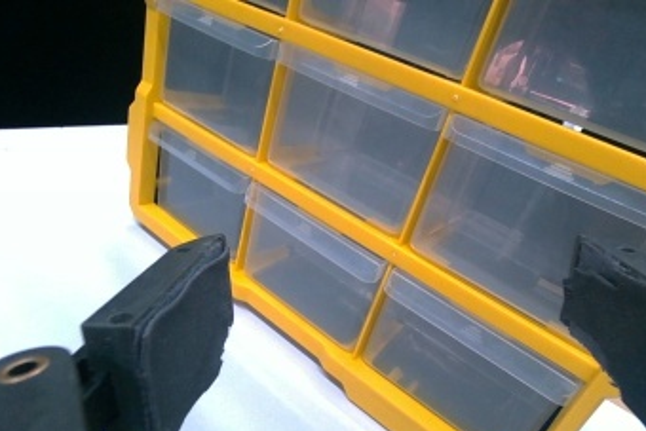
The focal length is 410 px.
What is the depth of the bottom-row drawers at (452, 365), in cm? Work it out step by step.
Actual size ≈ 11.0 cm
Edge pixels: (379, 321), (546, 422)
Size in the image = √((546 - 379)² + (422 - 321)²) = 195 px
Depth = focal length × actual size / size in the image = 410 × 11.0 / 195 = 23.1 cm
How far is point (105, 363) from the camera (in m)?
0.06
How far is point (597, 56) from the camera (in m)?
0.18
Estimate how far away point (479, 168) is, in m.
0.21
